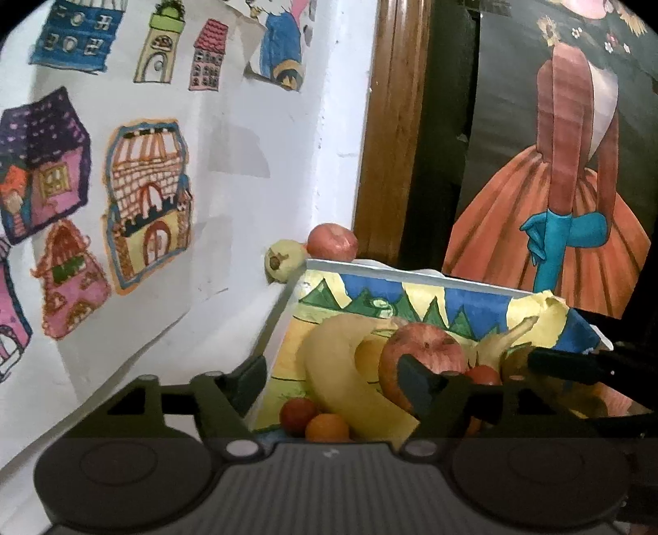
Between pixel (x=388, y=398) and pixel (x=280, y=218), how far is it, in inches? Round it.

Estimated: 10 inches.

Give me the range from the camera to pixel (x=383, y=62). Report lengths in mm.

Maybe 345 millimeters.

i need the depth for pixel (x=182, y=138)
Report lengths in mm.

It's roughly 176 millimeters from the lens.

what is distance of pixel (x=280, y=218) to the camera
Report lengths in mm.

The camera is 373 millimeters from pixel (x=280, y=218).

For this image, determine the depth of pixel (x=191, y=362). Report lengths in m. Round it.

About 0.23 meters.

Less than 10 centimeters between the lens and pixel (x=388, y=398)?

No

